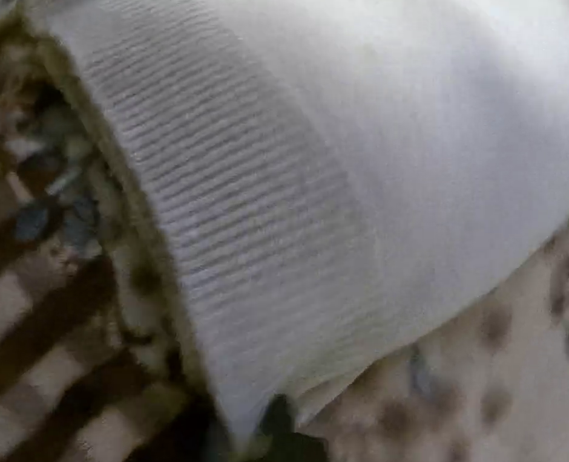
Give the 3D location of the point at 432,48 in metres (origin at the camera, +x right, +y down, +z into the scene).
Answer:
(0.056, -0.071, 0.122)

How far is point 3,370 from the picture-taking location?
3.31 inches

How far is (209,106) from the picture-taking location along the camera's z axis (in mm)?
87

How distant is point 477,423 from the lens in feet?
0.411

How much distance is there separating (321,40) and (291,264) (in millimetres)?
72

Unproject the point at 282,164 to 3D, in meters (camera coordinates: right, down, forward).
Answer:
(0.000, -0.016, 0.087)

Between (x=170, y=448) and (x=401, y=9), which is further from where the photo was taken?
(x=401, y=9)

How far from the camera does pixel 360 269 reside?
0.302 ft

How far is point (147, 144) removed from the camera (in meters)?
0.082

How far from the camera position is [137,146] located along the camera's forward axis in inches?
3.21

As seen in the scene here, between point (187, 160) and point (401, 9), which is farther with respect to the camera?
point (401, 9)

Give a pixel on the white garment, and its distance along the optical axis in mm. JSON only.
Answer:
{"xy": [278, 172], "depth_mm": 86}

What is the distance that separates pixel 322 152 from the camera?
0.091 metres

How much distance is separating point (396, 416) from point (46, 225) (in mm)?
132

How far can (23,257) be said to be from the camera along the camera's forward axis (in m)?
0.093

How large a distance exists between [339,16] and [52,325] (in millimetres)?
135

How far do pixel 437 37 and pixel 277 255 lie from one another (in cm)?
11.3

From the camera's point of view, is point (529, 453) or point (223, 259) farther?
point (529, 453)
